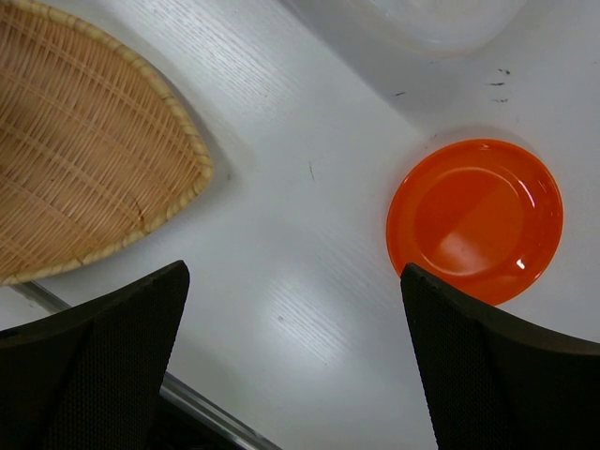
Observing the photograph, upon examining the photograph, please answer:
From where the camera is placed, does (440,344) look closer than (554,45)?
Yes

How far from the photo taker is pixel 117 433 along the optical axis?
9.4cm

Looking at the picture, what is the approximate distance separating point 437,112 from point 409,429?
0.317 meters

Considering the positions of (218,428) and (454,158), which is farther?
(218,428)

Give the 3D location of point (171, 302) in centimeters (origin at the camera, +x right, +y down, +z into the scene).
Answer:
(-4.9, 2.8, 13.0)

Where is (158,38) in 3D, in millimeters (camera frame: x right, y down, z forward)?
(-120, -147, 292)

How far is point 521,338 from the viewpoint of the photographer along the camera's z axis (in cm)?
7.3

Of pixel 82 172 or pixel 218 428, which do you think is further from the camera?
pixel 218 428

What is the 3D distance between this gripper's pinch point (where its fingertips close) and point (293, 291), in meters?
0.200

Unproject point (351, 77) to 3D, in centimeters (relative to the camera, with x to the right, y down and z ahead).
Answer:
(3.5, -11.8, 29.9)

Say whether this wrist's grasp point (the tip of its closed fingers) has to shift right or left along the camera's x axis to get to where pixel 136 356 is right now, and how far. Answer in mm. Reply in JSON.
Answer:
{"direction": "left", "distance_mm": 43}

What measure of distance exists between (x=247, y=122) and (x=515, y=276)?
27.3cm

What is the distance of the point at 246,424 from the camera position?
0.378 m

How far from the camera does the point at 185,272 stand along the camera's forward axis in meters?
0.148

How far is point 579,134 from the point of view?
12.18 inches

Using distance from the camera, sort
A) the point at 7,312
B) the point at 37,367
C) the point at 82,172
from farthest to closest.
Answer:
the point at 7,312
the point at 82,172
the point at 37,367

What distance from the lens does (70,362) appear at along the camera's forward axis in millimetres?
76

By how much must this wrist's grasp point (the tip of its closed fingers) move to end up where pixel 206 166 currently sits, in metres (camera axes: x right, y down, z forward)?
(-0.071, -0.061, 0.129)

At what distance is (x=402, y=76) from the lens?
0.980 ft

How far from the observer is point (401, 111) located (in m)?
0.305

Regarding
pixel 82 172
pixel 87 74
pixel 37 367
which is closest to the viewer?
pixel 37 367

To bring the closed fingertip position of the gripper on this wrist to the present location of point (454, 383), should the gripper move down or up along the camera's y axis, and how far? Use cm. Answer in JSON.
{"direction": "down", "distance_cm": 2.2}

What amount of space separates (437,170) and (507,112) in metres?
0.075

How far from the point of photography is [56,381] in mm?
72

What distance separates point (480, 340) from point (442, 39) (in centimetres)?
28.2

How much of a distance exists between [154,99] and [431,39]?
224mm

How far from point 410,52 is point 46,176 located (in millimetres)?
320
